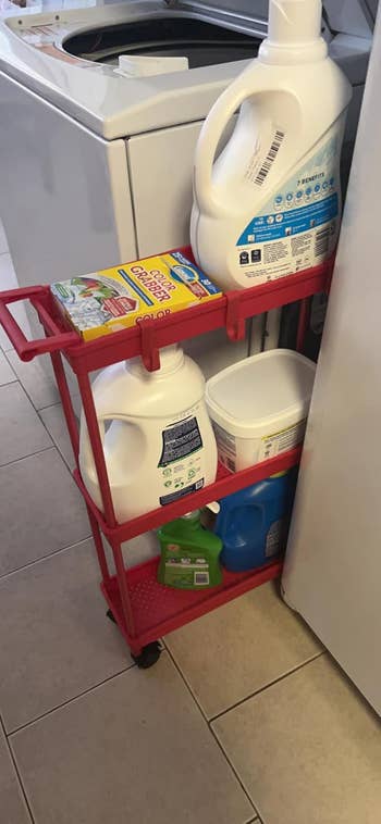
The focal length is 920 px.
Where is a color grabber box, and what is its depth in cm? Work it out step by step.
Location: (131, 294)
Edges: (59, 307), (207, 278)
Apparent span = √((207 − 59)² + (307 − 278)²) = 151 px
Real span ≈ 19.3 cm
Distance from the camera = focal length × real span / apparent span = 920 × 19.3 / 151 = 117.6 cm
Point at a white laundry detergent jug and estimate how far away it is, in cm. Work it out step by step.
Location: (149, 433)
Edges: (136, 515), (164, 348)
Apparent span = √((164 − 136)² + (515 − 348)²) = 169 px
Real span ≈ 24.5 cm
Distance from the camera = focal length × real span / apparent span = 920 × 24.5 / 169 = 133.4 cm
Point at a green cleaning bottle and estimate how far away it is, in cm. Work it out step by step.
Location: (188, 554)
Edges: (183, 515), (196, 588)
Apparent span = √((196 − 183)² + (588 − 515)²) = 74 px
Real span ≈ 13.1 cm
Distance from the camera = focal length × real span / apparent span = 920 × 13.1 / 74 = 162.9 cm
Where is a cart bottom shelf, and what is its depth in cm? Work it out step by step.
Location: (171, 601)
Edges: (112, 612), (278, 575)
Apparent span = √((278 − 112)² + (612 − 575)²) = 170 px
Real span ≈ 30.5 cm
Distance from the camera = focal length × real span / apparent span = 920 × 30.5 / 170 = 165.1 cm
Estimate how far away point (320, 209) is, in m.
1.241
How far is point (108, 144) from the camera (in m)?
1.261
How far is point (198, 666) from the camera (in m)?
1.637
